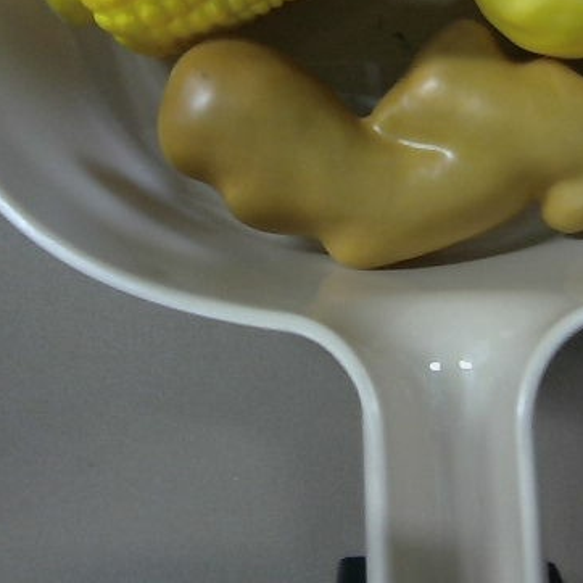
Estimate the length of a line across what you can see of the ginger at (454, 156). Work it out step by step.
Real span ≈ 4.9 cm
Opposite edges: (444, 31), (461, 240)
Apparent span = √((461 − 444)² + (240 − 31)²) = 210 px
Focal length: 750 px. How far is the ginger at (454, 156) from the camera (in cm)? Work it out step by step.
Distance = focal length × real span / apparent span = 750 × 4.9 / 210 = 17.5 cm
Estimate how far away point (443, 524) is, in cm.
13.6
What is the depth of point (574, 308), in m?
0.157
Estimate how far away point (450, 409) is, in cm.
14.9
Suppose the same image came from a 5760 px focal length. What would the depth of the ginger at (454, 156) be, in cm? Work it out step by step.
Distance = focal length × real span / apparent span = 5760 × 4.9 / 210 = 134.4 cm
